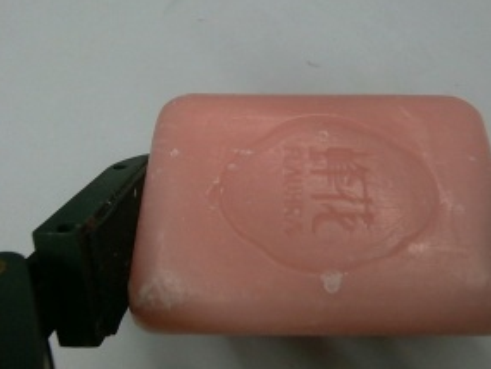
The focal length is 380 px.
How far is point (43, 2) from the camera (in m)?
0.172
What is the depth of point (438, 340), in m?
0.103
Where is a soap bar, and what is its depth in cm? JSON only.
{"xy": [326, 212], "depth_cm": 7.2}
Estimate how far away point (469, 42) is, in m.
0.150
